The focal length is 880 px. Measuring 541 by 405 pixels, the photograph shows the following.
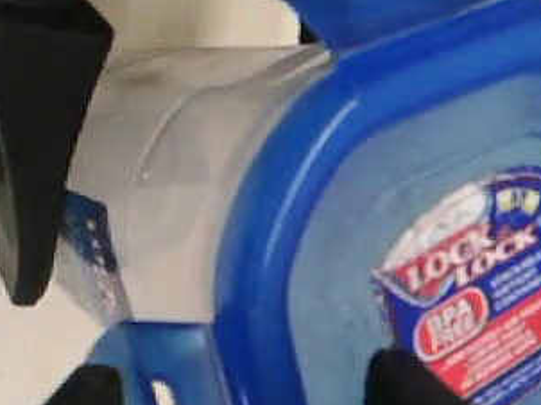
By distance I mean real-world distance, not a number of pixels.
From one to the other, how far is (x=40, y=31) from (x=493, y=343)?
0.306 feet

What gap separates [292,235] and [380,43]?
3.1cm

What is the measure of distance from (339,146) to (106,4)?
167 mm

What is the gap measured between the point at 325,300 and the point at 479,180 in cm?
3.3

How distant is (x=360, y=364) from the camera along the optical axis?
13.1 centimetres

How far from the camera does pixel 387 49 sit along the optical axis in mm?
126

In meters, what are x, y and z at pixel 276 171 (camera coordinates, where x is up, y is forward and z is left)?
(0.004, 0.117, -0.001)

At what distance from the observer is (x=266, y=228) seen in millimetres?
116

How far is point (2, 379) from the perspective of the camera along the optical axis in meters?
0.270

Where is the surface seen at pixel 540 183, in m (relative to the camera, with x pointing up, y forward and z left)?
(0.003, 0.144, -0.043)

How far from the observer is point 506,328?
0.147 meters

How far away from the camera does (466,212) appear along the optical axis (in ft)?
0.454

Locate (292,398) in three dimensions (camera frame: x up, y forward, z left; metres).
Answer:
(-0.027, 0.123, -0.003)

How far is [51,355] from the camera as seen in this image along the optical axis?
0.278 metres

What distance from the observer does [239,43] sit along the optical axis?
0.970 feet

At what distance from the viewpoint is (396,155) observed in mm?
127
